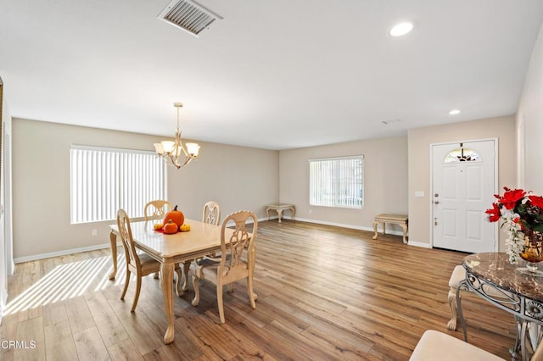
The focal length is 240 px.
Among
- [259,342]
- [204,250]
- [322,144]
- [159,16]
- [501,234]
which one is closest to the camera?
[159,16]

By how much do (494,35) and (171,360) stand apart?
348cm

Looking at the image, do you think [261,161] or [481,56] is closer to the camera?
[481,56]

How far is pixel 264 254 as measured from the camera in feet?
14.5

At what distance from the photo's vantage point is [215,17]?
156cm

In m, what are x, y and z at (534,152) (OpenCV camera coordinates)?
(2.27, -0.25, 2.06)

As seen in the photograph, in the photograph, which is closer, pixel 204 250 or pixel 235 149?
pixel 204 250

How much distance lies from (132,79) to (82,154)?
125 inches

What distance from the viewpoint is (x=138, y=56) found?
6.75 ft

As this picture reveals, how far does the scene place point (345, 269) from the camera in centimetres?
366

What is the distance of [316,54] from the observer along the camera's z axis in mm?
2053

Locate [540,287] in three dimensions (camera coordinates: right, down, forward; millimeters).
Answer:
(1397, 558, 1236)

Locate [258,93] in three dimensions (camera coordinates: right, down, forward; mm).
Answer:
(-164, -1084, 2963)

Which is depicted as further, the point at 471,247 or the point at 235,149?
the point at 235,149

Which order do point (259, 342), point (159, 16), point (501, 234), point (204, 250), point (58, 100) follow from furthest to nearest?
1. point (501, 234)
2. point (58, 100)
3. point (204, 250)
4. point (259, 342)
5. point (159, 16)

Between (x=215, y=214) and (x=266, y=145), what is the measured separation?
2579 millimetres

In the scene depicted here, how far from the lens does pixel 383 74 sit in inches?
96.4

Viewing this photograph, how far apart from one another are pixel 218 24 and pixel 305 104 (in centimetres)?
194

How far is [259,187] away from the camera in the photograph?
801 cm

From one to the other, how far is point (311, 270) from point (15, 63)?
4.10m

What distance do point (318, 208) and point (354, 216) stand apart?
122 centimetres

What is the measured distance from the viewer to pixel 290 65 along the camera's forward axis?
7.38ft

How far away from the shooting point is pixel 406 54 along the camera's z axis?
2064 millimetres
